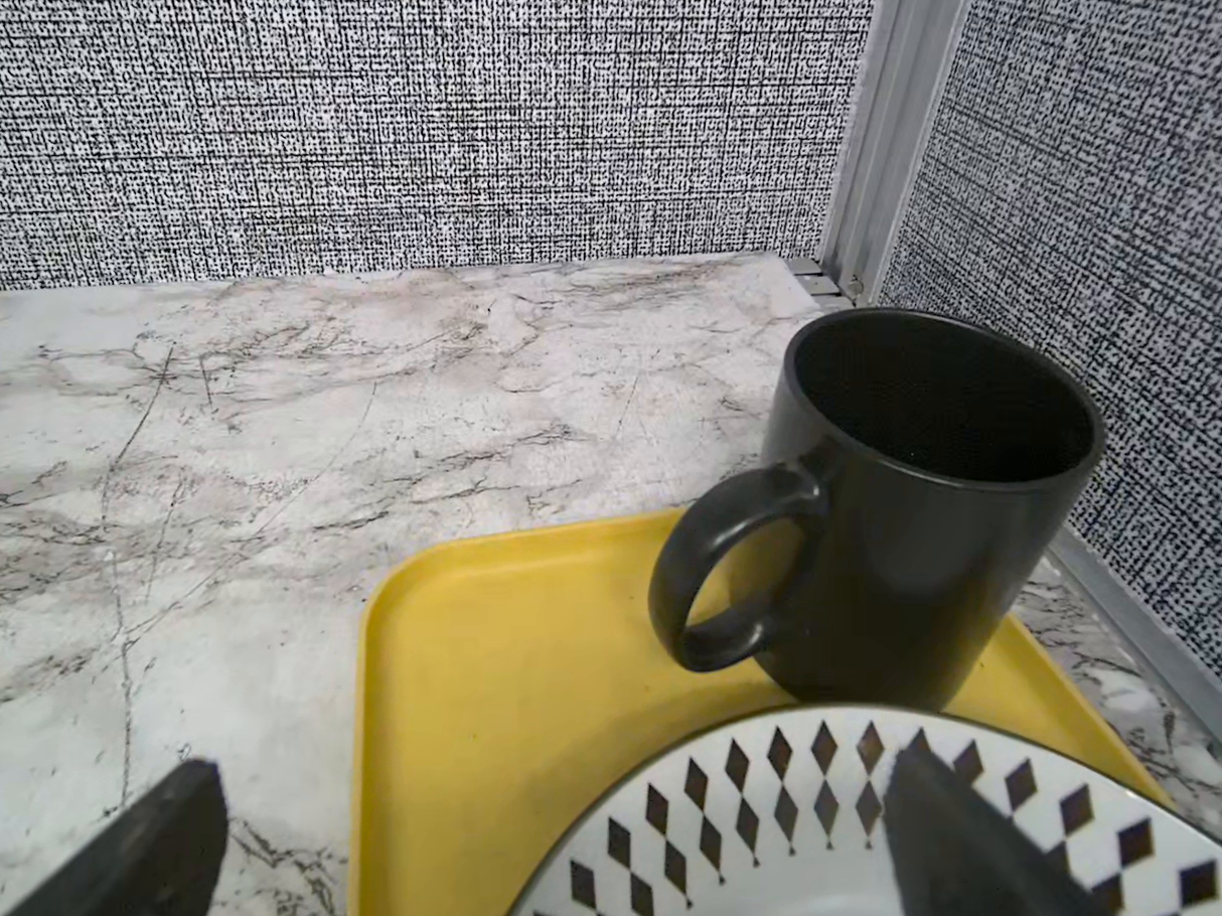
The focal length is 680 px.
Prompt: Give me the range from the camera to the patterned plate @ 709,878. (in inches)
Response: 6.6 inches

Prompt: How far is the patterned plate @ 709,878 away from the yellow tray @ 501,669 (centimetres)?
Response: 8.6 centimetres

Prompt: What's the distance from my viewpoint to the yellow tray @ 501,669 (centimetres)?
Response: 22.7 centimetres

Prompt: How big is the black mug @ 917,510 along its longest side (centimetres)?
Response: 12.6 centimetres

